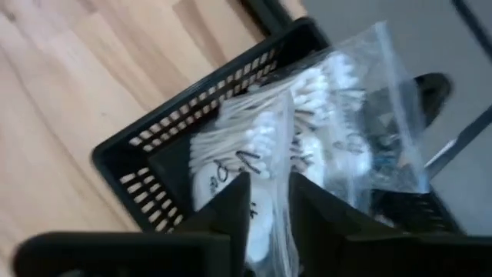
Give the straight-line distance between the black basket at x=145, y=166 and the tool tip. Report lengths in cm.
10.6 cm

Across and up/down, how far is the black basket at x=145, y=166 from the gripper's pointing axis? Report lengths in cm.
8.2 cm to the left and 2.5 cm down

